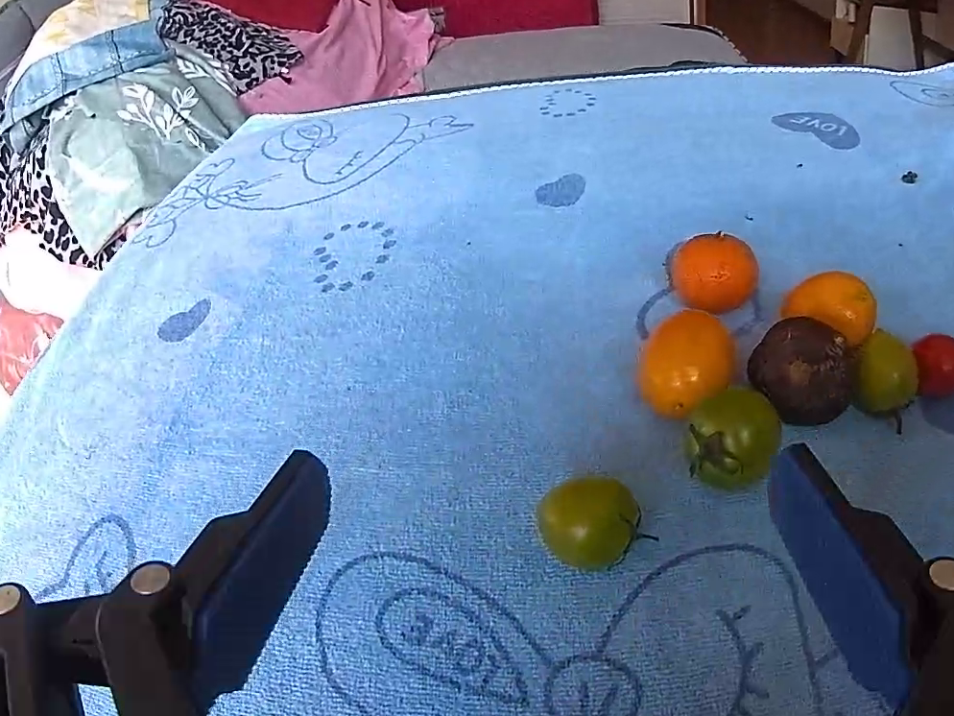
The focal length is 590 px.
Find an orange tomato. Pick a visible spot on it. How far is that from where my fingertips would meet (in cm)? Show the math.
Where the fingertips would meet: pixel (547, 444), depth ~ 13.1 cm
Orange tomato: pixel (690, 351), depth ~ 20.5 cm
Forward = object depth - fingertip depth = 20.5 - 13.1 = 7.4 cm
Right of the fingertips ~ 5.1 cm
Down from the fingertips ~ -1.3 cm
Straight-line distance = sqrt(forward**2 + right**2 + down**2) = sqrt(7.4**2 + 5.1**2 + (-1.3)**2) = 9.1 cm
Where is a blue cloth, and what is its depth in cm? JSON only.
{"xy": [423, 295], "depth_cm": 28.6}
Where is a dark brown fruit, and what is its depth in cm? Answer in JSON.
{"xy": [802, 365], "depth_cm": 19.7}
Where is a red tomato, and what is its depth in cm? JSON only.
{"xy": [941, 355], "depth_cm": 19.3}
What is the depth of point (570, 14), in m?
2.823
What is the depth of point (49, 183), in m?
0.730
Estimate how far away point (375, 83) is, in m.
1.533
